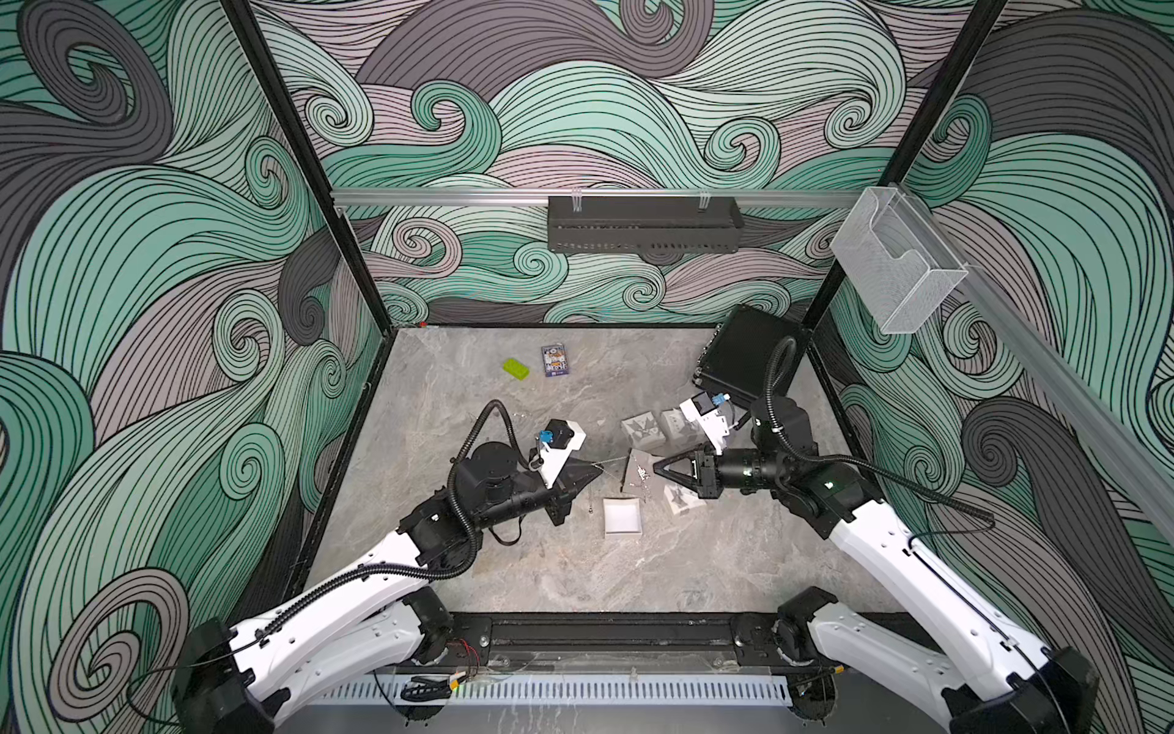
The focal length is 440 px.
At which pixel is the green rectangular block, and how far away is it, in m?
(512, 366), 1.122 m
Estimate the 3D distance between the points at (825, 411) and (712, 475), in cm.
60.8
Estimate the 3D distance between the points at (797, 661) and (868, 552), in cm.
36.7
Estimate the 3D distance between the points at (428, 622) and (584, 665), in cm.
27.7
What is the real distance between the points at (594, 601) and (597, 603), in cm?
0.5
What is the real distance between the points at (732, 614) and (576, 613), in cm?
27.3
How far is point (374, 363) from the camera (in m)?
1.221
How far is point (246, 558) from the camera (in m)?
0.758
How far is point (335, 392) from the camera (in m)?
1.042
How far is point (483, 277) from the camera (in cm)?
117.0
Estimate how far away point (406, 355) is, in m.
1.177
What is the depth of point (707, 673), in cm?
72.1
